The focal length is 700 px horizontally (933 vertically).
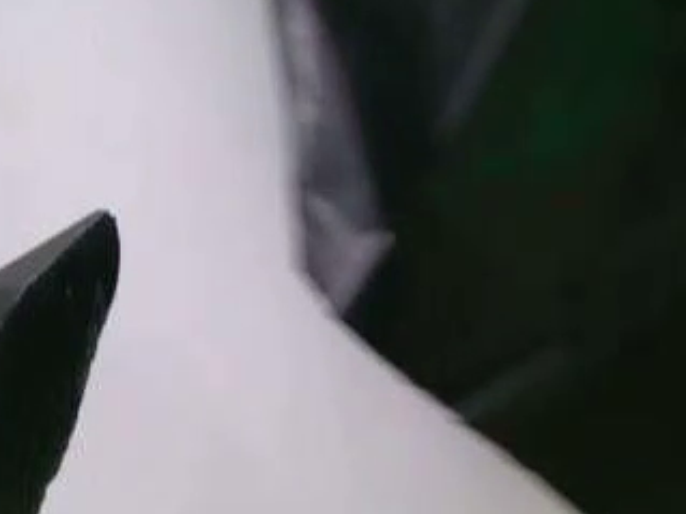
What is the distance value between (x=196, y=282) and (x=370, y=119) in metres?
0.214

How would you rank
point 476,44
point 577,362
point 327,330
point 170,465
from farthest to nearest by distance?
point 170,465 → point 327,330 → point 577,362 → point 476,44

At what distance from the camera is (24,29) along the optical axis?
436 mm

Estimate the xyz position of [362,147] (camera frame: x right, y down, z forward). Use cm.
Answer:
(0.9, -4.1, 35.0)

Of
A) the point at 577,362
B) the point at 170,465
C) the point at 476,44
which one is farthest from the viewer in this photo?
the point at 170,465

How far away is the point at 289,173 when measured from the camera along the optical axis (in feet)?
1.455

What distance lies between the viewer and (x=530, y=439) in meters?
0.407

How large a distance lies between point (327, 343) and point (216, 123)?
0.480 feet

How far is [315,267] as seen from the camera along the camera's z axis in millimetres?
401

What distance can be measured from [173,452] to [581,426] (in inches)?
14.08

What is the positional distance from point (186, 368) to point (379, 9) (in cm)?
31.2

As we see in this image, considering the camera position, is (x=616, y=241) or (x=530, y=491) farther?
(x=530, y=491)

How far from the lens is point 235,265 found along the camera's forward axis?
49.0 cm

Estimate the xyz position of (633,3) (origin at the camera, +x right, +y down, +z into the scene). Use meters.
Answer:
(0.120, -0.079, 0.287)

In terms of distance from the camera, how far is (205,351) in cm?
53.9

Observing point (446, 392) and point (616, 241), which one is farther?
point (446, 392)

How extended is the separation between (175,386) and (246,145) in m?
0.196

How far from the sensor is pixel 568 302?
35.7cm

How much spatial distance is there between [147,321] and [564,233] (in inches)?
12.93

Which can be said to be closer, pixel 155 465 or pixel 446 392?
pixel 446 392

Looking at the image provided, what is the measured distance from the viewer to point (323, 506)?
1.962ft

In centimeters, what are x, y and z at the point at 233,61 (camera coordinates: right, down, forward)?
(-6.6, -8.7, 41.3)

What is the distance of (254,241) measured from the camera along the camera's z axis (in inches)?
18.72
